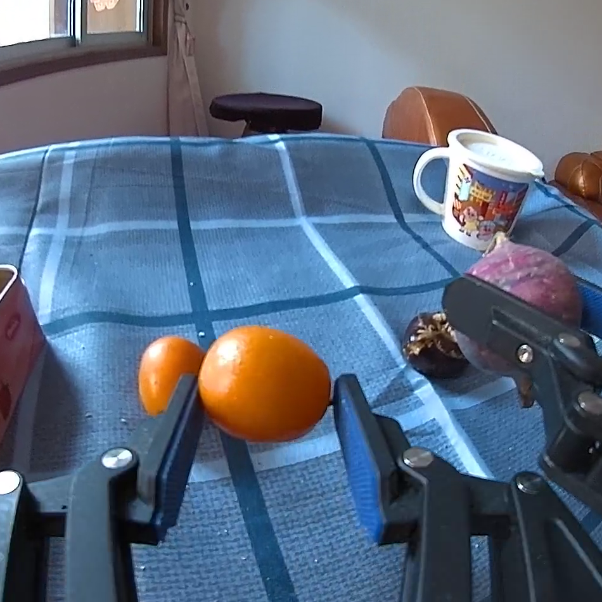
Input: After swapping the positions of the dried dark fruit at (431, 348) and the small orange at (263, 385) in an editor, which side of the small orange at (263, 385) is the dried dark fruit at (431, 348) on, right or left?
A. left
B. right
Output: A. left
Input: Which edge of the image, left or right, should be trimmed inward to remove the dried dark fruit at (431, 348) while keeping the small orange at (263, 385)?
A. left
B. right
Output: B. right
Input: Suppose the small orange at (263, 385) and the dried dark fruit at (431, 348) were aligned directly in front of the lens, one behind the other. Which would hide the other, the dried dark fruit at (431, 348) or the small orange at (263, 385)?
A. the dried dark fruit
B. the small orange
Output: B. the small orange
Input: Suppose someone stood far beyond both objects, looking straight back toward the camera. Which would be farther from them, the dried dark fruit at (431, 348) or the small orange at (263, 385)?
A. the dried dark fruit
B. the small orange
Output: B. the small orange
